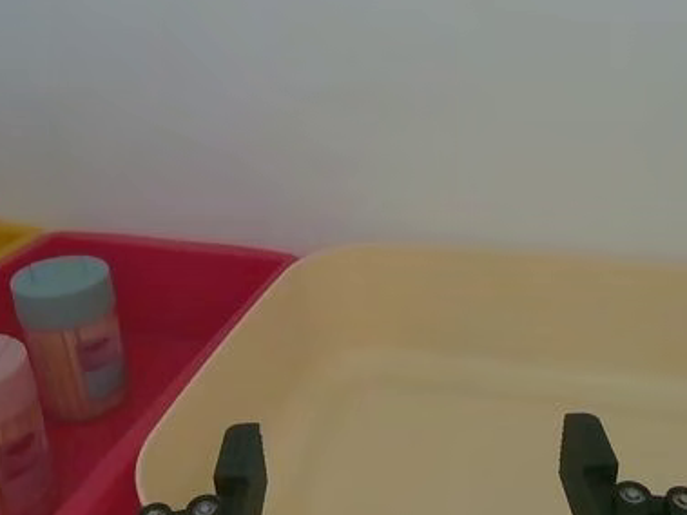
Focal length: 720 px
How far is point (497,189) beyond point (238,452) as seen from the camera?
10.0 in
need distance point (238,452) to point (609,432)
11.1 in
How far from the camera would you say point (562,320) is?
16.2 in
the depth at point (260,31)?
16.4 in
